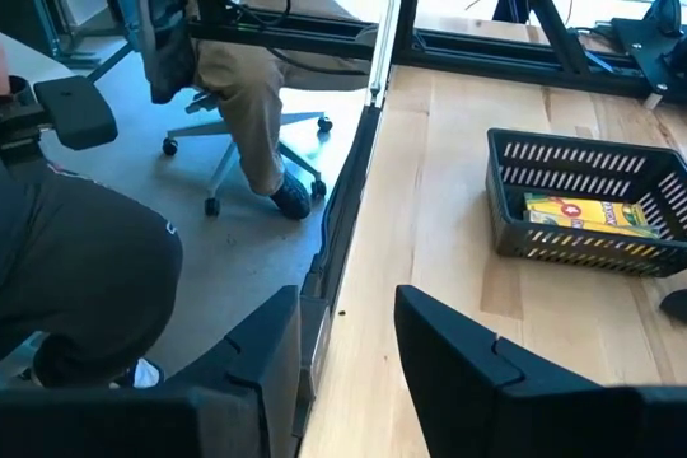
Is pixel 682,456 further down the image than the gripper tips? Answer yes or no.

yes

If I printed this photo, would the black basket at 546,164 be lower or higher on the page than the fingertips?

higher

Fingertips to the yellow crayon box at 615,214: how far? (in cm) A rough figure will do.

33 centimetres

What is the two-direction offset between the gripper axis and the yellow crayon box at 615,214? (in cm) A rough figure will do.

23 centimetres to the right, then 5 centimetres down

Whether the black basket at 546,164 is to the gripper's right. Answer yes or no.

yes

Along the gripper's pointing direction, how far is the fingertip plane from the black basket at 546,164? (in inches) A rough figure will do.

10 inches

